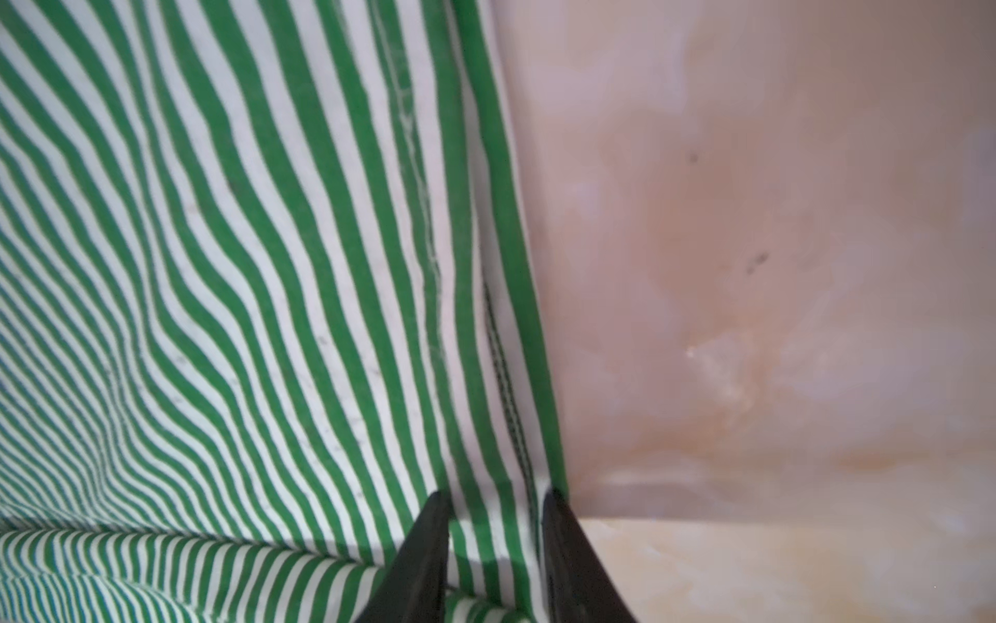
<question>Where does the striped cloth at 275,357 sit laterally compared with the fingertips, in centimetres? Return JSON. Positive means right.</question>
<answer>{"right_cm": -5.7}</answer>
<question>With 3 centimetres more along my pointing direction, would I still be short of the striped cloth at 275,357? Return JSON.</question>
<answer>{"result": false}</answer>
